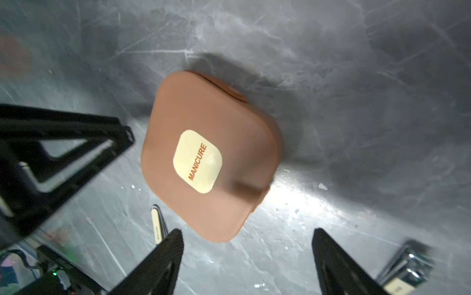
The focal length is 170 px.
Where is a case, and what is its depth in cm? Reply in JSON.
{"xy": [211, 153], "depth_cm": 11.3}
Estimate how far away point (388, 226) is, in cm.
11.0
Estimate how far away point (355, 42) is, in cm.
9.9
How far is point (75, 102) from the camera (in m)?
0.219
